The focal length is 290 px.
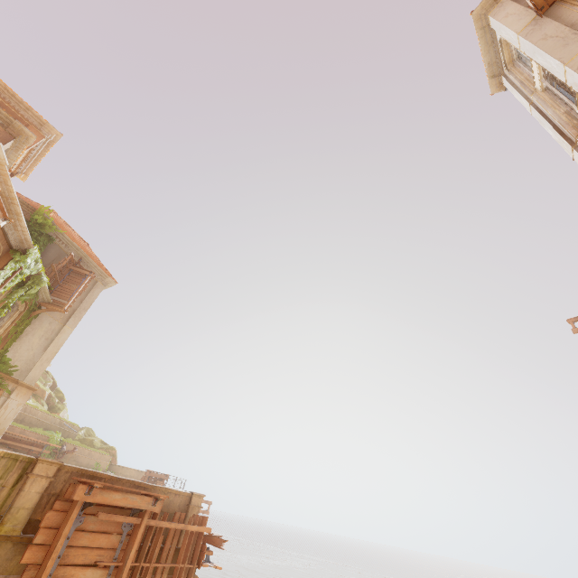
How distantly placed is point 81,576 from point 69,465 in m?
2.63

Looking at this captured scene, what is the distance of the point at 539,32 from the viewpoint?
31.3ft

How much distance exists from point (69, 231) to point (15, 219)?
9135 millimetres

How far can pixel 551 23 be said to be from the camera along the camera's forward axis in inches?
364

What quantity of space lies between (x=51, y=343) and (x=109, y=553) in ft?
48.6

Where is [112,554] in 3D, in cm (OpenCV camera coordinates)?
(-482, 724, 789)

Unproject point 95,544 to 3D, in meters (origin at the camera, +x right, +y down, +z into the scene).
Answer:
(-5.12, 6.75, 7.64)

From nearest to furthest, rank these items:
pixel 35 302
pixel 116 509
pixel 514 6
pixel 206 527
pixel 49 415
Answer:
pixel 116 509, pixel 206 527, pixel 514 6, pixel 35 302, pixel 49 415

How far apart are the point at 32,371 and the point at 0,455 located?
13139mm

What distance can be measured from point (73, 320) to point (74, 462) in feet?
44.2

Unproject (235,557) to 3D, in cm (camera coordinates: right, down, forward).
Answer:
(-1326, 6630, 7131)

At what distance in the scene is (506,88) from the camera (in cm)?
1507

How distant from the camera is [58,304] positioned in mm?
17984

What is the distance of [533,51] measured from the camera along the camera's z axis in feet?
32.0

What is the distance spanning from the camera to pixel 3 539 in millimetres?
6449

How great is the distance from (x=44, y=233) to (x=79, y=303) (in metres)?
5.00

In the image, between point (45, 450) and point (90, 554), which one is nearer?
point (90, 554)

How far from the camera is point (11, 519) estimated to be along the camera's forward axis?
21.7 ft

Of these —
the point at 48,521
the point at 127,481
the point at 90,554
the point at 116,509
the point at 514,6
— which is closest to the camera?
the point at 48,521

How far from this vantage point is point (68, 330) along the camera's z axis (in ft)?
62.5

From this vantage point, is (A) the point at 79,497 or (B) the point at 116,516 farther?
(B) the point at 116,516

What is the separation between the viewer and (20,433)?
66.7 ft
